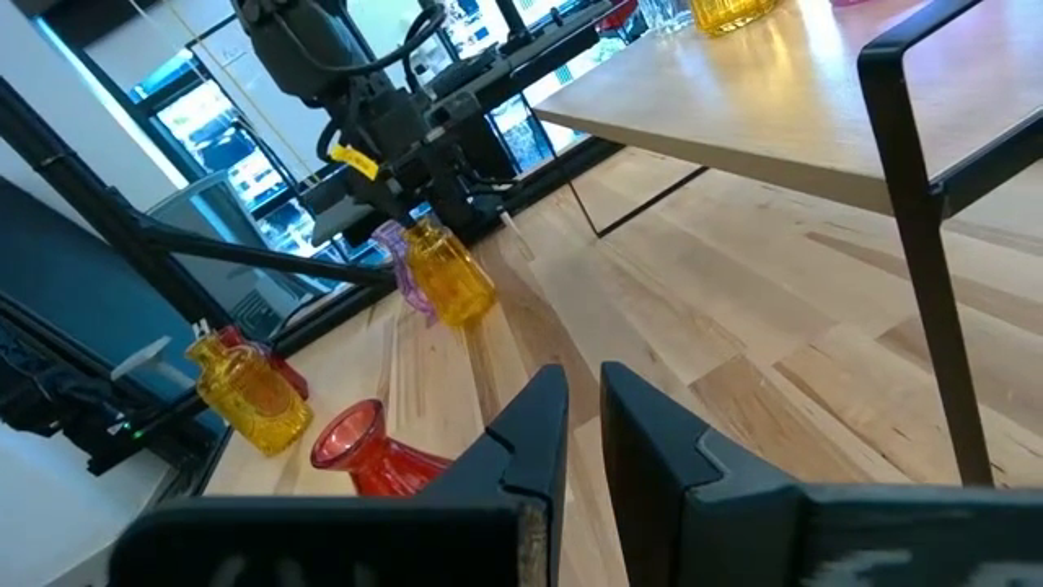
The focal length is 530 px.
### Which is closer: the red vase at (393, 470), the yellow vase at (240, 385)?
the red vase

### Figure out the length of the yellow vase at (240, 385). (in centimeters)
13.4 centimeters

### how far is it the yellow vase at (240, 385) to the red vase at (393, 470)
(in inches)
12.4 inches

